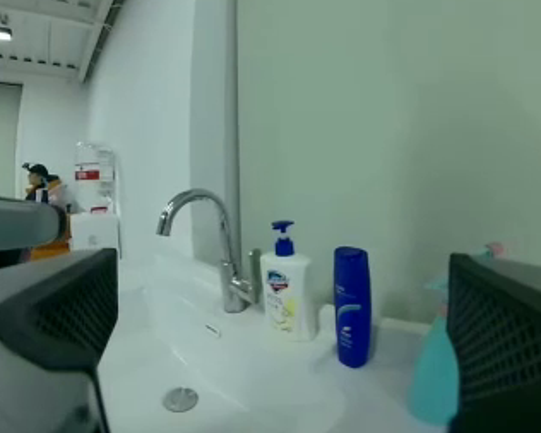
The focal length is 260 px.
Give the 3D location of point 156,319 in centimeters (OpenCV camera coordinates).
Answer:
(-28.8, 27.6, 66.6)

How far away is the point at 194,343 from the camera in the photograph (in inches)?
20.89

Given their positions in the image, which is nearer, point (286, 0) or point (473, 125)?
point (473, 125)

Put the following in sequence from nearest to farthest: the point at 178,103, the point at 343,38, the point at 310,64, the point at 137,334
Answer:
the point at 343,38 → the point at 310,64 → the point at 137,334 → the point at 178,103

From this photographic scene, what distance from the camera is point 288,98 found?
0.649m

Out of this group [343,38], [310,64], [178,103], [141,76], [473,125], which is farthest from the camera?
[141,76]

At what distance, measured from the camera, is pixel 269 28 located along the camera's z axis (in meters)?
0.652

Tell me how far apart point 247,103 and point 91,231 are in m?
1.261

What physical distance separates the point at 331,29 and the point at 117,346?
0.939 m

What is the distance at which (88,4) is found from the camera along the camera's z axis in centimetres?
173.9

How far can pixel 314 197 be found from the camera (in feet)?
2.125

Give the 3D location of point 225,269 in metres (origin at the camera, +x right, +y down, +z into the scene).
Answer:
(-0.089, 0.107, 0.534)

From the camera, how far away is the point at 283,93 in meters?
0.660

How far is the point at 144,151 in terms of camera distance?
3.471 ft

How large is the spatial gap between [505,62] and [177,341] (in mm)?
851

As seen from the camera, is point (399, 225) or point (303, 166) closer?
point (399, 225)

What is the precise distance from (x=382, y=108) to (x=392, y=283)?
1.218 ft

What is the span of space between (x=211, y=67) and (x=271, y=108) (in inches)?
10.25

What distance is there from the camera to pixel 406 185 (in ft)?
1.575

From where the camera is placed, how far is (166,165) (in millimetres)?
865

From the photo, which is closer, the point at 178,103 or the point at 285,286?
the point at 285,286

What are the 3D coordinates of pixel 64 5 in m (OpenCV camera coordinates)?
(-2.176, -1.908, 1.627)

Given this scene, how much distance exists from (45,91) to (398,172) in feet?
15.772
